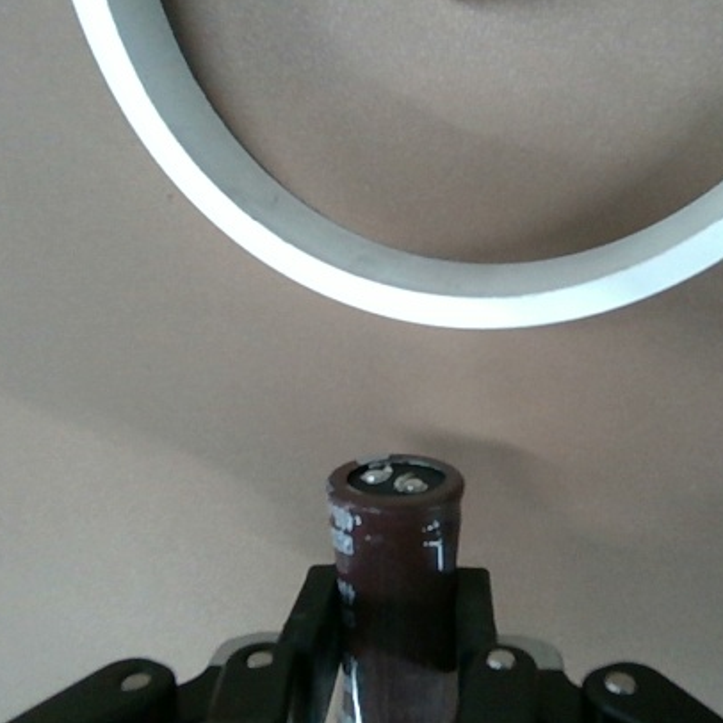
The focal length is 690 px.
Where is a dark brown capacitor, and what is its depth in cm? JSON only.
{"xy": [396, 524], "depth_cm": 13.4}
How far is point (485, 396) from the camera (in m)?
0.174
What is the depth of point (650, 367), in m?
0.162
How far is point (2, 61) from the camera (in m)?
0.168
